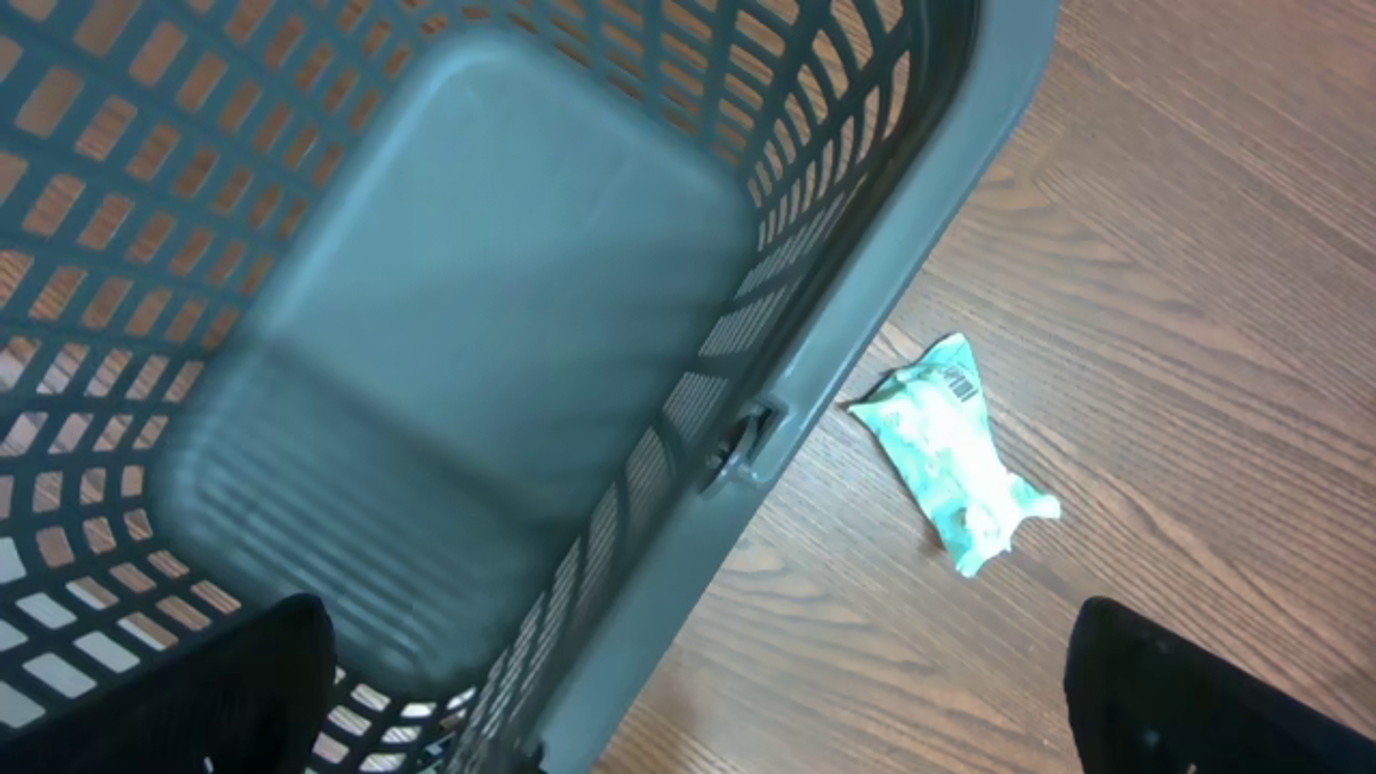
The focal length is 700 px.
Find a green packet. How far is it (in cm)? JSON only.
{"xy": [925, 411], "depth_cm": 43.8}
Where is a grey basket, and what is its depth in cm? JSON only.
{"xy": [538, 226], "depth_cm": 41.8}
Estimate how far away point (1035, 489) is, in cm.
43.7
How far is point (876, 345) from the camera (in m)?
0.440
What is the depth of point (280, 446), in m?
0.415
